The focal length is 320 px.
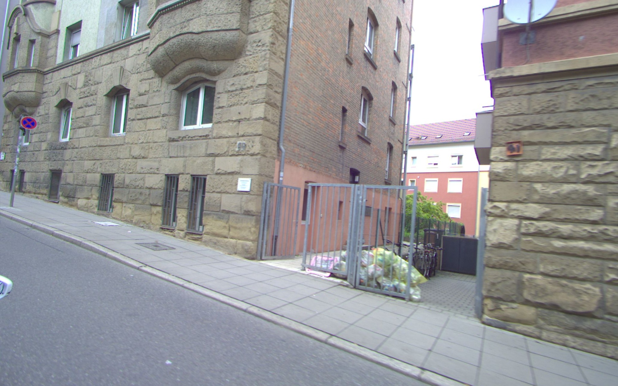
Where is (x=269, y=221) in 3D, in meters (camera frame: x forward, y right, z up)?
(7.92, -1.02, -0.48)

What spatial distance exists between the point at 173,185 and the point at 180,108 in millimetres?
2258

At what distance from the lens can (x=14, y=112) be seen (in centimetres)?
1556

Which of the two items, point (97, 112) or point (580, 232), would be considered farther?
point (97, 112)

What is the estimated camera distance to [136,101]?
34.0 ft

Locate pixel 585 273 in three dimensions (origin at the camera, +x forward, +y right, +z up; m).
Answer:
(4.37, 3.79, -0.95)

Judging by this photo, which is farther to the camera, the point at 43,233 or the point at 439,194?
the point at 439,194

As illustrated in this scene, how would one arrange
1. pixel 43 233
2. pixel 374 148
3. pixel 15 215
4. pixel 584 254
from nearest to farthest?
1. pixel 584 254
2. pixel 43 233
3. pixel 15 215
4. pixel 374 148

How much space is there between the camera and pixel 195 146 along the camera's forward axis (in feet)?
28.6

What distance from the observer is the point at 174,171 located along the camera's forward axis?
9144 millimetres

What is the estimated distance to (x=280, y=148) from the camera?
8163 millimetres

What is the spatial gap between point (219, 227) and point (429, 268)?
7.87m

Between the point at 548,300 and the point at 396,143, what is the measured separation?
44.4 ft

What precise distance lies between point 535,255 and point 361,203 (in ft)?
9.63

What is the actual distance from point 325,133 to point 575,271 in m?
7.47

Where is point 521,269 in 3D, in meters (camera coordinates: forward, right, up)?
(4.75, 3.16, -0.98)

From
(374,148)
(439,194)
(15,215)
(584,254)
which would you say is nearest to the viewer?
(584,254)

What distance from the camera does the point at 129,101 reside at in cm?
1065

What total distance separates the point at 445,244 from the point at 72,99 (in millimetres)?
17442

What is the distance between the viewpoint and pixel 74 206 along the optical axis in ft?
39.6

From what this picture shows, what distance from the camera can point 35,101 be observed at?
47.1ft

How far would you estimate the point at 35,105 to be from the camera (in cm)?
1446

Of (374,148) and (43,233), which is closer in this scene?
(43,233)
